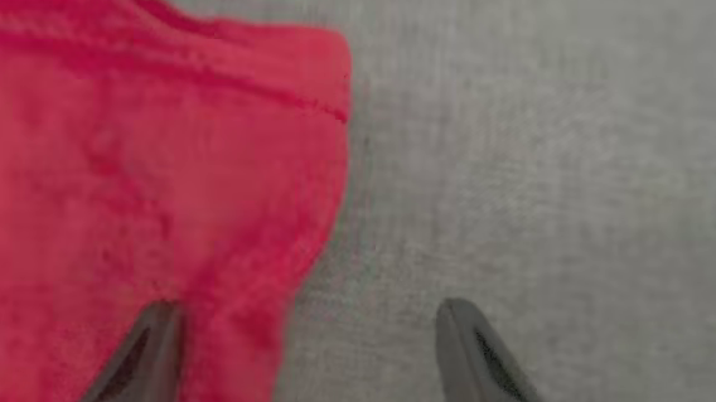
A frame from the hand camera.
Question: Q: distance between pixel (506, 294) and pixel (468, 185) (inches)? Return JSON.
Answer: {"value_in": 0.9}

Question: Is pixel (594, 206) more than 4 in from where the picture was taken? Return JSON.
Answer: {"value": true}

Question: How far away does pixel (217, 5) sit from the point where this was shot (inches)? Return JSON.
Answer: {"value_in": 5.3}

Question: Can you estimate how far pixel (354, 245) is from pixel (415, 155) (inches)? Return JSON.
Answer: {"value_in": 0.9}

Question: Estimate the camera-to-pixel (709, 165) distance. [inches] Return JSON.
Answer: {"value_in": 5.5}

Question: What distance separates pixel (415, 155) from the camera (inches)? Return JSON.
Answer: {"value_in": 5.1}

